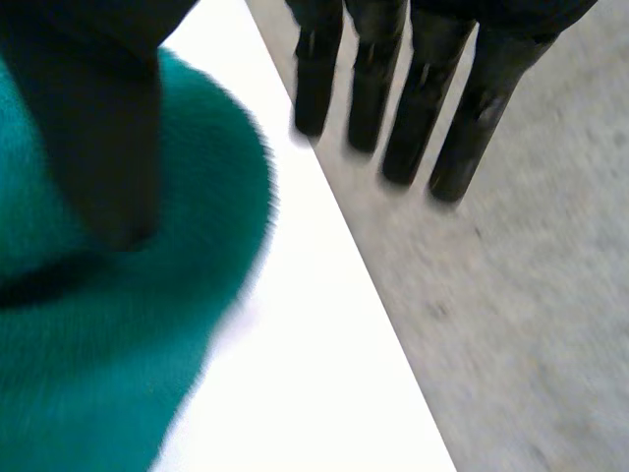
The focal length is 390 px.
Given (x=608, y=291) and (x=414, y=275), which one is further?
(x=414, y=275)

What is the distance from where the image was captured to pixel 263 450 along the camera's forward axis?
0.275 metres

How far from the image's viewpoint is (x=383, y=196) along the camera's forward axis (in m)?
0.593

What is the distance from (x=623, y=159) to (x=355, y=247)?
35.0 cm

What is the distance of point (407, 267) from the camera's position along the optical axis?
569mm

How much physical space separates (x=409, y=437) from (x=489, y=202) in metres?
0.314

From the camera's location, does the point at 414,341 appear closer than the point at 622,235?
No

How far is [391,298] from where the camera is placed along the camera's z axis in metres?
0.579

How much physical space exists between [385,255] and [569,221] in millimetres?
239

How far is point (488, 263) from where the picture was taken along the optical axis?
51.2 centimetres

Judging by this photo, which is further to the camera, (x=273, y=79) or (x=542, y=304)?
(x=273, y=79)

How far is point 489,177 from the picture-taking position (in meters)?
0.516

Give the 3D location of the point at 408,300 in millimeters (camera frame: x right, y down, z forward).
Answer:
(142, 99, 567)

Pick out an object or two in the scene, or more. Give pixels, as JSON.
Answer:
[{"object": "towel", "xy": [89, 344]}]

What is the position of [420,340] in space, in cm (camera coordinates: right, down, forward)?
(15.7, 15.5, 55.5)

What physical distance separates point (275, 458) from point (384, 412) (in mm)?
195

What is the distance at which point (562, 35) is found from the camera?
0.478m

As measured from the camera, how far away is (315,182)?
596 millimetres
